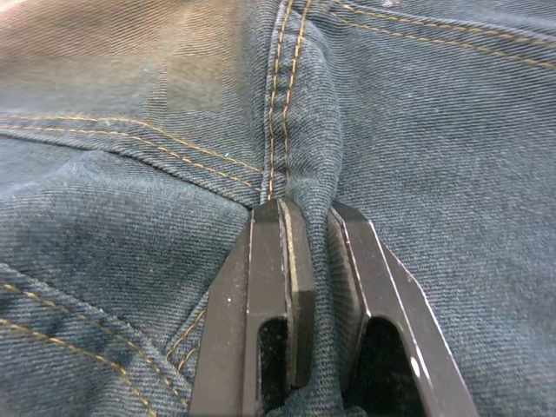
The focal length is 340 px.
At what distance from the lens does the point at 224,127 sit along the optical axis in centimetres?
11.1

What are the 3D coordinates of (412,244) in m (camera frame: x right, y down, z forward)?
(0.037, 0.010, 0.091)

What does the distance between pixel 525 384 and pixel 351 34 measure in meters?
0.11

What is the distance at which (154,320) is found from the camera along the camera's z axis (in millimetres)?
85

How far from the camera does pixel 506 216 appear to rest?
0.09 meters

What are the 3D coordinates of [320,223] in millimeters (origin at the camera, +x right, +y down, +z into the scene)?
(11, 4, 82)

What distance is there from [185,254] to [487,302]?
0.251ft

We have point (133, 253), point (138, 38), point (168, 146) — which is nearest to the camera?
point (133, 253)

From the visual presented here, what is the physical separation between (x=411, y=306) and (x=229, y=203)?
56 millimetres

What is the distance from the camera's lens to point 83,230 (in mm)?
82

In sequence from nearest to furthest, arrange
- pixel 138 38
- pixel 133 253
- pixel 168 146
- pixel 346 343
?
pixel 346 343 < pixel 133 253 < pixel 168 146 < pixel 138 38

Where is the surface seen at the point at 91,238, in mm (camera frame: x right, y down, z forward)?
(-44, 8, 83)

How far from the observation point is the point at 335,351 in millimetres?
70

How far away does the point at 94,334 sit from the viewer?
80 mm

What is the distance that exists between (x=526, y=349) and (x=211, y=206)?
0.271 feet

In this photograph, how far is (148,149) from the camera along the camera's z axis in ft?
0.35

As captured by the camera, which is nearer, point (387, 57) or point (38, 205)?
point (38, 205)

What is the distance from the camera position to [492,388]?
68 millimetres

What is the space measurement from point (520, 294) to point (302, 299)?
0.195 ft

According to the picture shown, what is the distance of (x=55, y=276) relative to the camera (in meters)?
0.08

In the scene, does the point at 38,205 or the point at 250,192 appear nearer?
the point at 38,205

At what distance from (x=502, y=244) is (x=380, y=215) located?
3.3 centimetres

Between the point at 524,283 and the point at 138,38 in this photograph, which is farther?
the point at 138,38
